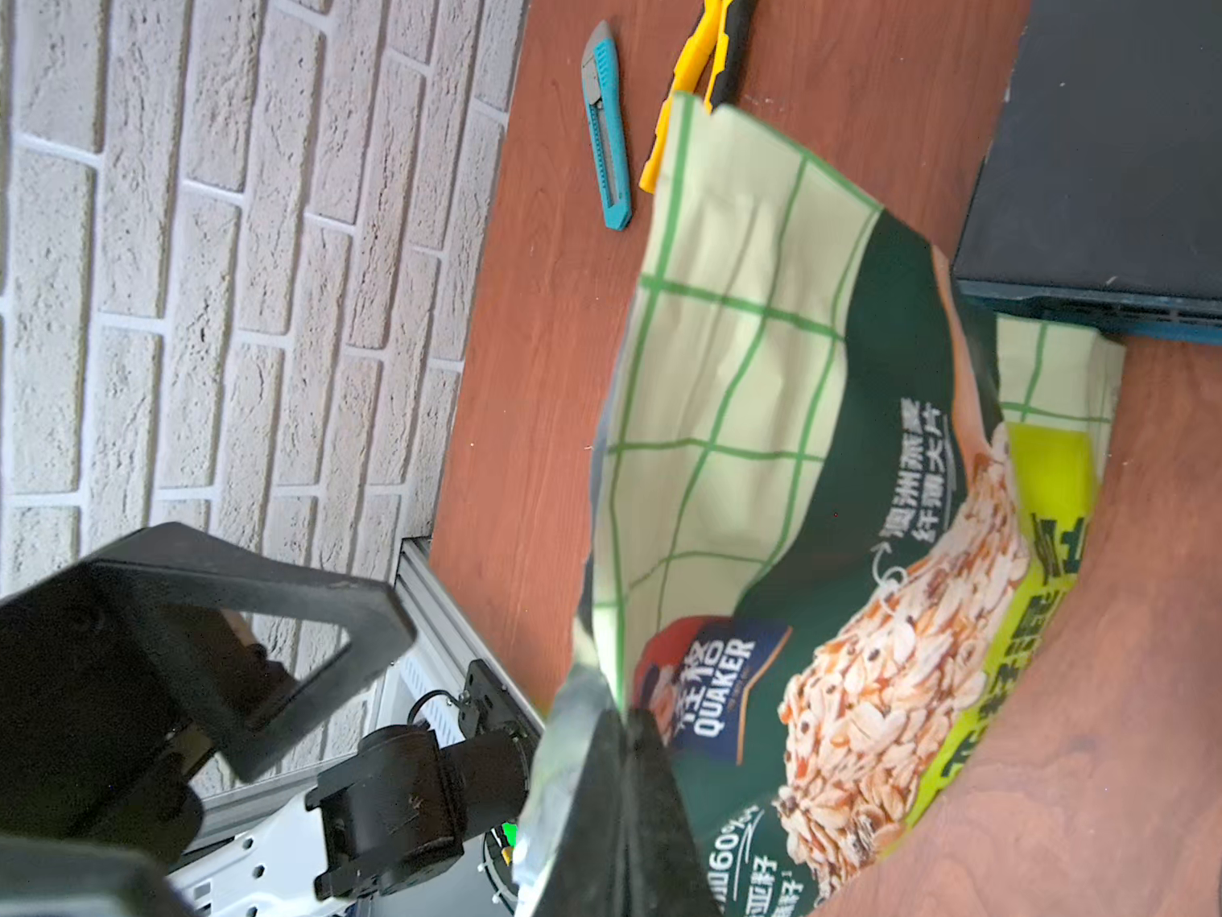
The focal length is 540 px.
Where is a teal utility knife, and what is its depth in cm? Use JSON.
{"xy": [601, 67], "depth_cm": 42.7}
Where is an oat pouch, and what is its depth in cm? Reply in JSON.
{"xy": [848, 466], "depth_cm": 10.4}
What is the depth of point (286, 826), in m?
0.343
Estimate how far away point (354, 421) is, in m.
0.592
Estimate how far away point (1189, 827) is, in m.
0.180
